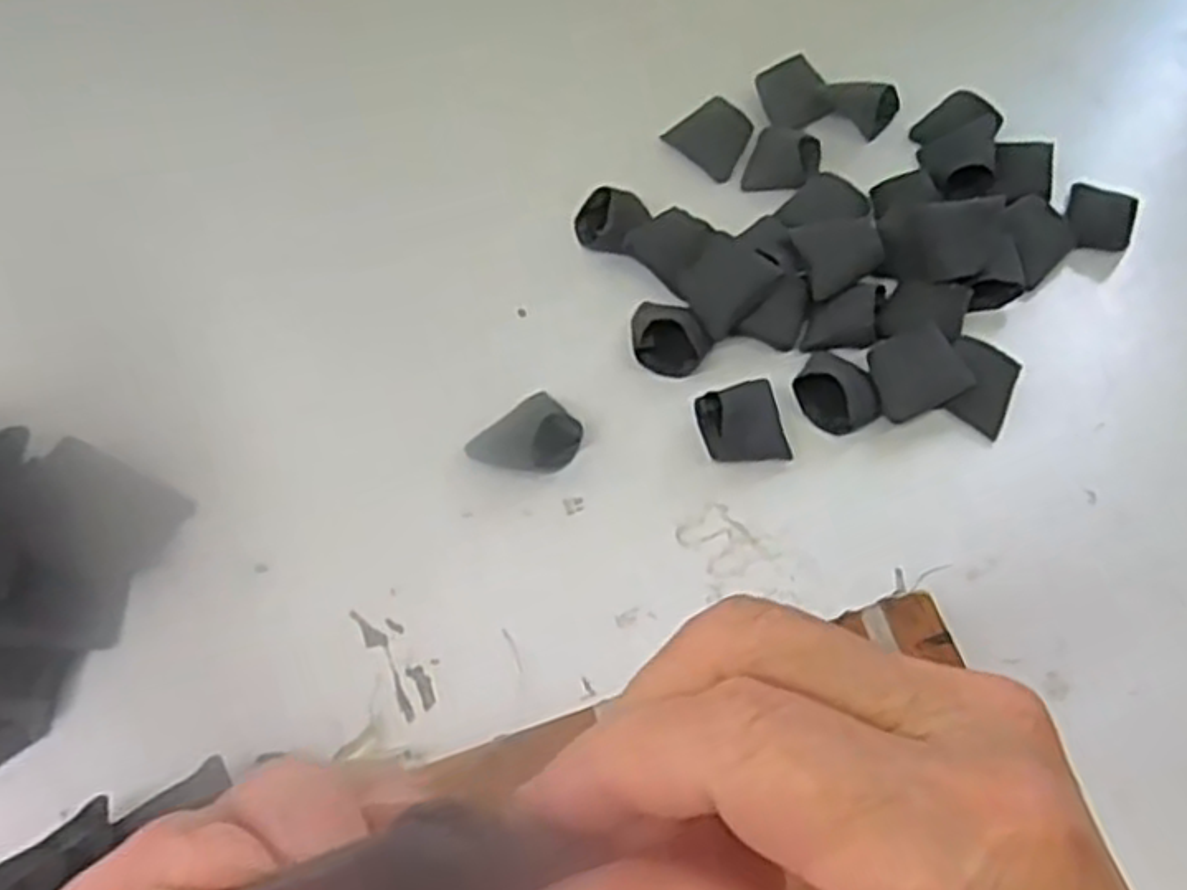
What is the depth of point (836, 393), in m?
0.453
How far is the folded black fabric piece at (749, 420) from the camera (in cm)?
46.0
